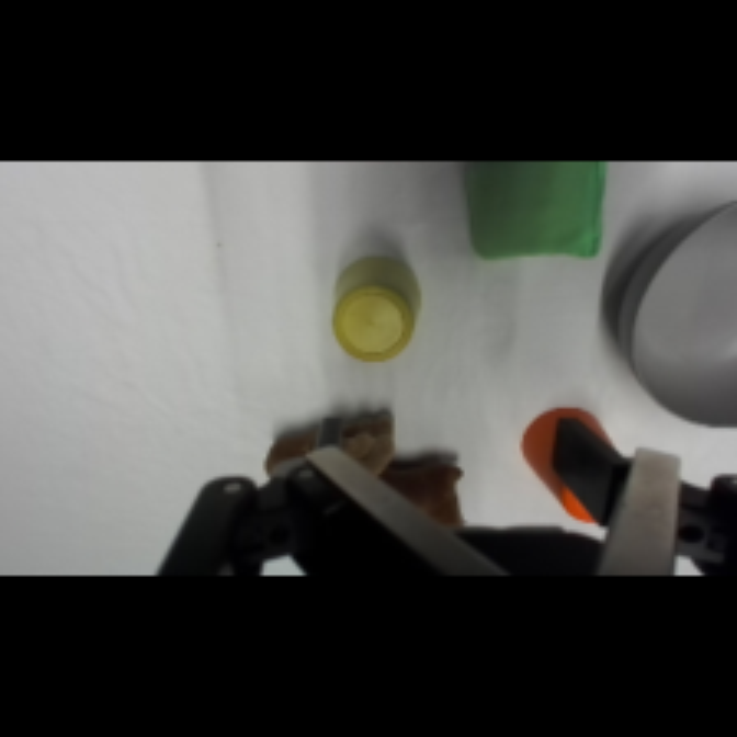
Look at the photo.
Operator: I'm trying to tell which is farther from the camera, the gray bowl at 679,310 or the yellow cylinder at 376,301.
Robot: gray bowl
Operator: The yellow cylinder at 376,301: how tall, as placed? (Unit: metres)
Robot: 0.090
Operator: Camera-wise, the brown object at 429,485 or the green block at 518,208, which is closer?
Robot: green block
